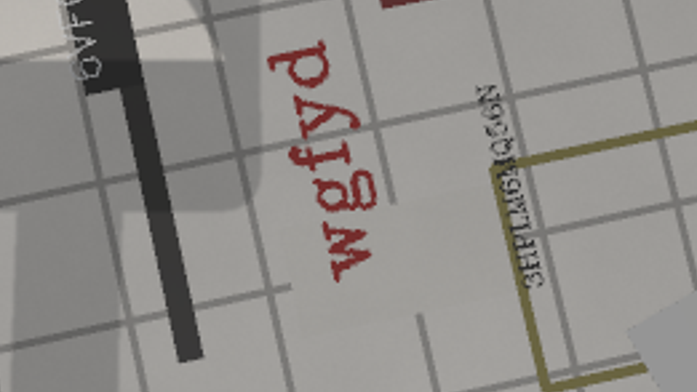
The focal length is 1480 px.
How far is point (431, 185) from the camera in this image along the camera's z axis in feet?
0.893

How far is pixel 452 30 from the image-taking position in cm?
27.7

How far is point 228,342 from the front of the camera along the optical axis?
0.264 metres

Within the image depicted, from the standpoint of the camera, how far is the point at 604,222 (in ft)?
0.903

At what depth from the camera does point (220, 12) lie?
272 mm
